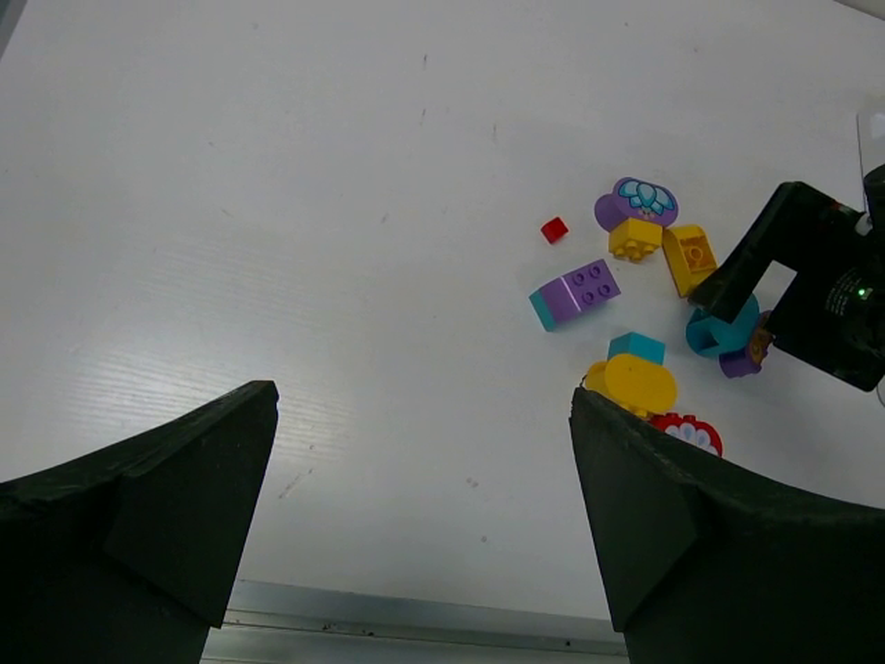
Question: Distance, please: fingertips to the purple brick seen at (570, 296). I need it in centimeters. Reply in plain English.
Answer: Distance from the fingertips to the purple brick seen at (570, 296): 28.3 cm.

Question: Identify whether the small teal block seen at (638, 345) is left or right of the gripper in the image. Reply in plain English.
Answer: Measured against the claw, the small teal block seen at (638, 345) lies right.

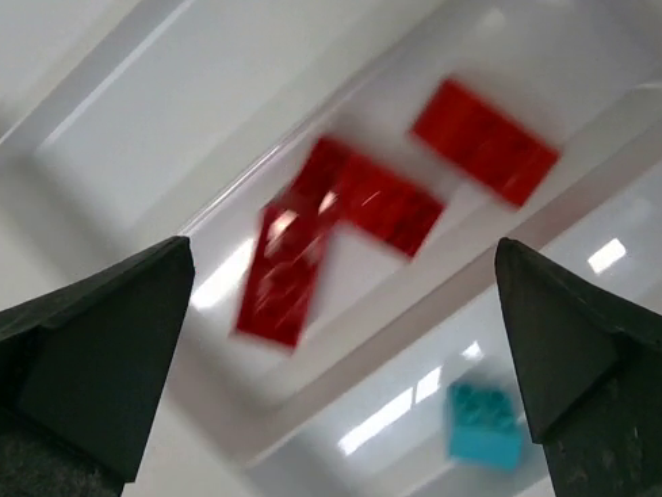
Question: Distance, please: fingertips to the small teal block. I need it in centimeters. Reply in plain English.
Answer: Distance from the fingertips to the small teal block: 14.5 cm.

